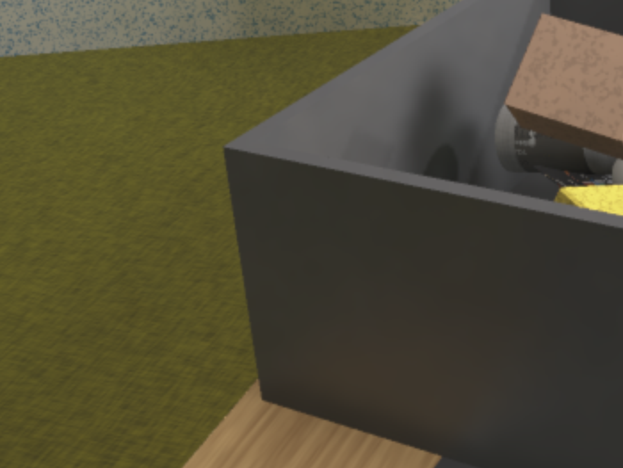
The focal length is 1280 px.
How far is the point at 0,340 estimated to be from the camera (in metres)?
2.693

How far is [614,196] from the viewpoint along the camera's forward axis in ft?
2.300

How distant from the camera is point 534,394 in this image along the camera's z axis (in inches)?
25.92

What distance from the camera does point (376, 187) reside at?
25.93 inches

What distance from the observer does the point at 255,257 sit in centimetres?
73.5

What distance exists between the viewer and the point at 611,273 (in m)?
0.596
